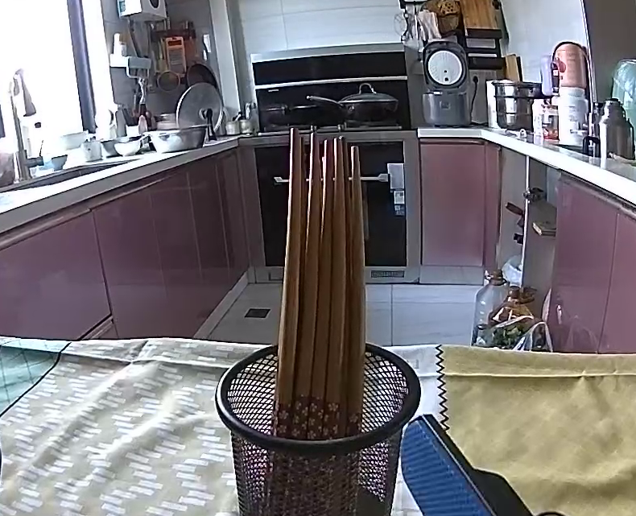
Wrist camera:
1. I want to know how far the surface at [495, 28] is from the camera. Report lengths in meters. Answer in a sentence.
The surface at [495, 28] has a depth from the camera of 2.56 m.
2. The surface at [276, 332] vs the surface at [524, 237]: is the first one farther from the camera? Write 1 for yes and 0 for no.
1
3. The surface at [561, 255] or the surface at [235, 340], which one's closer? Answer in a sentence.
When the surface at [235, 340] and the surface at [561, 255] are compared by distance to the camera, the closer is the surface at [561, 255].
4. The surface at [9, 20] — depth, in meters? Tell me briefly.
The surface at [9, 20] is at a depth of 1.65 m.
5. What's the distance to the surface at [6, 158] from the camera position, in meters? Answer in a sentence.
In camera coordinates, the surface at [6, 158] has a depth of 1.40 m.
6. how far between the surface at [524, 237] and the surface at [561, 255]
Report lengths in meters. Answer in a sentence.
The vector from the surface at [524, 237] to the surface at [561, 255] has a length of 0.47 m.
